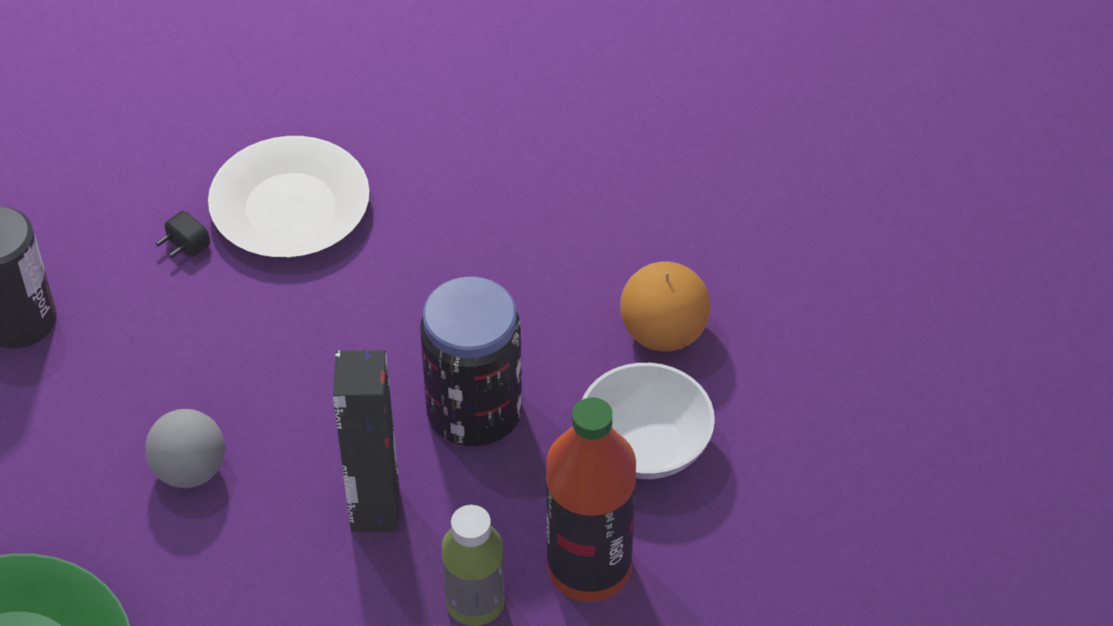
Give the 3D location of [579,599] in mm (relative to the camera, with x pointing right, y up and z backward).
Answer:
(18, -232, -1827)

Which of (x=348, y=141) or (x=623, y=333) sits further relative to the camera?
(x=348, y=141)

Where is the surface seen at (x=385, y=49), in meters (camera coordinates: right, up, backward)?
(-0.167, 0.258, -2.212)

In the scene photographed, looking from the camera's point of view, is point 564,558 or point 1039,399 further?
point 1039,399

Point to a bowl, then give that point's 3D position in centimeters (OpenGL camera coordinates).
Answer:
(657, 415), at (8.7, -8.8, -193.6)

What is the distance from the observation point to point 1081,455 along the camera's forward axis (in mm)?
1916

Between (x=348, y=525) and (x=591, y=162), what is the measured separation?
45.2 cm

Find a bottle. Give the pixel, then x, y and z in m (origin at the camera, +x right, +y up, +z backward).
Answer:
[590,505], at (0.026, -0.146, -1.716)

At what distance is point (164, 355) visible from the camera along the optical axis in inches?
77.99

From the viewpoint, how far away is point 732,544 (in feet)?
6.11

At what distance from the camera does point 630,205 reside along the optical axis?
2.09 metres

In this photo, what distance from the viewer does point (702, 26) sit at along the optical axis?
223.2cm

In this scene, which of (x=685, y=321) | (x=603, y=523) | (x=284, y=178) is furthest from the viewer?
(x=284, y=178)

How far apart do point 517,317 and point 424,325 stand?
0.08 meters

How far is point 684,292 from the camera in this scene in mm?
1936

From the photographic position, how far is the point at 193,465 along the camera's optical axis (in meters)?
1.85

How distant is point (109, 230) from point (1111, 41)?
0.98 meters

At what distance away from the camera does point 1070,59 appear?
86.76 inches

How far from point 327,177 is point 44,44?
34.1 centimetres
